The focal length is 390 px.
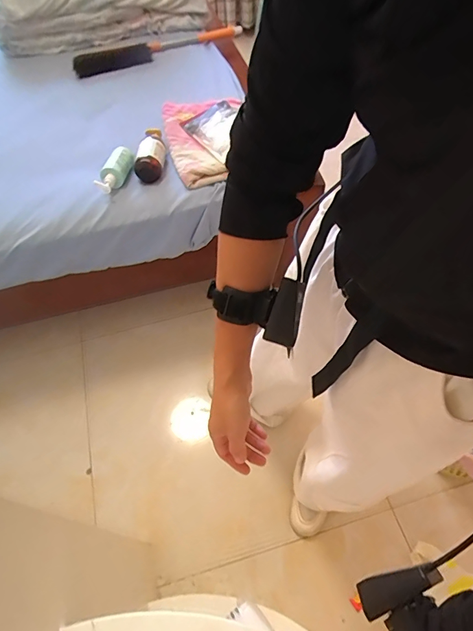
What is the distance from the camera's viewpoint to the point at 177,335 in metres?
1.494

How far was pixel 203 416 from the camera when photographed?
1.260m

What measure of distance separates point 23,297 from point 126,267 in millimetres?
302

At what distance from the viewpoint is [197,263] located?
3.830 feet

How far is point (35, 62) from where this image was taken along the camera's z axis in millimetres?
1443

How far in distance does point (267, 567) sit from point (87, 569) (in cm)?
45.9

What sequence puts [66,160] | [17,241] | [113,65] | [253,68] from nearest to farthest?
1. [253,68]
2. [17,241]
3. [66,160]
4. [113,65]

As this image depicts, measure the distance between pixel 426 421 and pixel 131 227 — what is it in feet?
2.646

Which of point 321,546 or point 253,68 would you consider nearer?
point 253,68

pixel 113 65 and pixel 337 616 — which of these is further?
pixel 113 65

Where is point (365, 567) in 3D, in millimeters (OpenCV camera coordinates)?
(335, 654, 1025)

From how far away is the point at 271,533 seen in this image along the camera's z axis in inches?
42.19

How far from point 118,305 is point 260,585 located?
935 millimetres

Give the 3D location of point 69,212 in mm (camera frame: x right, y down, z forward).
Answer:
(-411, -252, 964)

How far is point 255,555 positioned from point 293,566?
0.332ft

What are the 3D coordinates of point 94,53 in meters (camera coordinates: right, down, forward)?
(-0.504, -0.929, 1.391)

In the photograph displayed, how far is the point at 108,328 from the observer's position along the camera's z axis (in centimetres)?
141.0

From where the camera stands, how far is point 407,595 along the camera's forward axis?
32.9 cm

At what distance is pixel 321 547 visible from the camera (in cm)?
105.1

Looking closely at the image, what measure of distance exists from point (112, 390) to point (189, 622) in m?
0.947

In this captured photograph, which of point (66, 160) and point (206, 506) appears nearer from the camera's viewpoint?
point (206, 506)

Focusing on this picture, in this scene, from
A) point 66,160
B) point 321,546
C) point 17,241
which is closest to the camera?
point 17,241

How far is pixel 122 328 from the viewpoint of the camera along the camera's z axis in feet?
4.679
